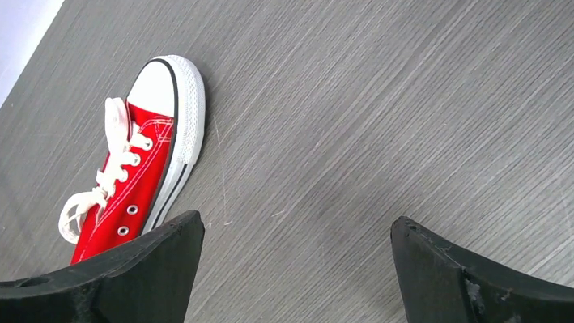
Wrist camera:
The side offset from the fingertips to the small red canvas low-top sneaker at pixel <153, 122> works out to 12 centimeters left.
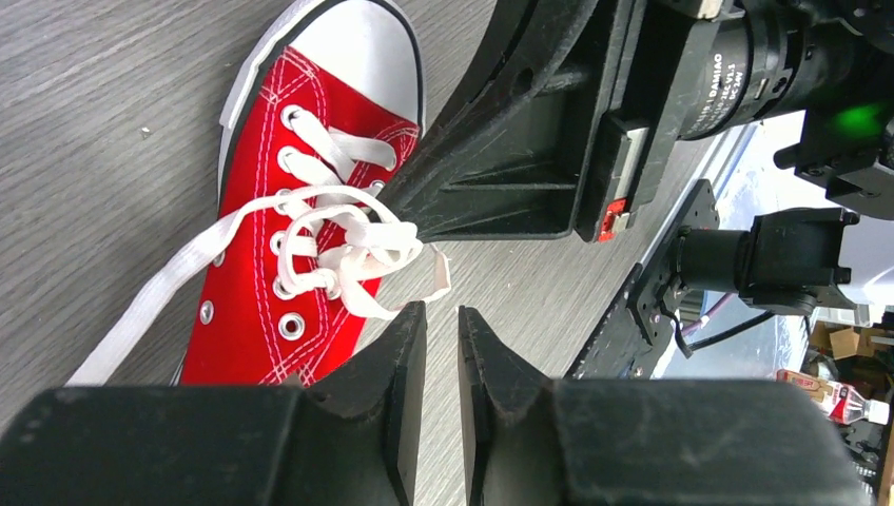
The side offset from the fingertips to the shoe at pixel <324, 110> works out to 4 centimeters left.
